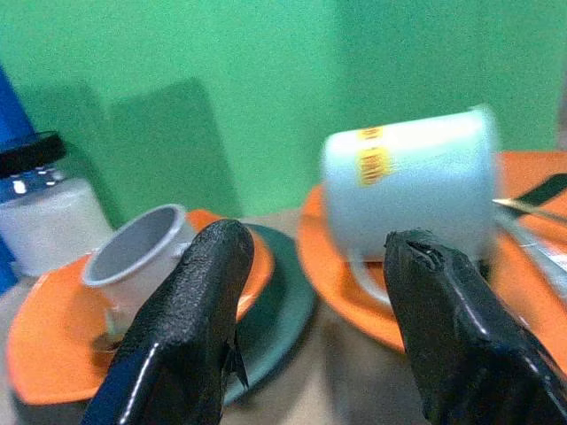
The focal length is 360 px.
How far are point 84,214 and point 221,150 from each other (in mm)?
166

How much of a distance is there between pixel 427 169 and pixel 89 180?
0.415m

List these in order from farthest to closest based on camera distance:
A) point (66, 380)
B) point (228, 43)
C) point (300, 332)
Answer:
point (228, 43)
point (300, 332)
point (66, 380)

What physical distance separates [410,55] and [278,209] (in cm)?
22.2

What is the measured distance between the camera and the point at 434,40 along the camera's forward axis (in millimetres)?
344

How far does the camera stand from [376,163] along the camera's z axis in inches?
7.16

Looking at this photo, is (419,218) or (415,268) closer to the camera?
(415,268)

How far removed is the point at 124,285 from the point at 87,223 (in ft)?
0.720

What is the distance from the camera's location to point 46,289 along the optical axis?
0.894 feet

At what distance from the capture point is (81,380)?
21.0cm

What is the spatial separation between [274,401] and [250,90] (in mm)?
296

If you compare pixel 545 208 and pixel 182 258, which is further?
pixel 545 208

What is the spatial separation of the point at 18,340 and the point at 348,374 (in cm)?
21.0

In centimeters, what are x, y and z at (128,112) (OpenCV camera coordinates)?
(-18.0, -11.4, 40.4)

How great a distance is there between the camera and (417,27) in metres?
0.340

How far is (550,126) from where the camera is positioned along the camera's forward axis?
14.61 inches

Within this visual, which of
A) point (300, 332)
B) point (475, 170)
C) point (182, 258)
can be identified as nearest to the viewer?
point (182, 258)

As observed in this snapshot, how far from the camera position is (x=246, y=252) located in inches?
3.79

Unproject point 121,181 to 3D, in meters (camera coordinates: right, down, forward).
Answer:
(-0.205, -0.039, 0.445)

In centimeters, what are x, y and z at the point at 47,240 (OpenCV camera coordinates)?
(-25.7, 2.9, 38.3)

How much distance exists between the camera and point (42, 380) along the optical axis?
203 millimetres

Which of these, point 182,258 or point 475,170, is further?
point 475,170

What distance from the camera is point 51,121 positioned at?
1.365ft
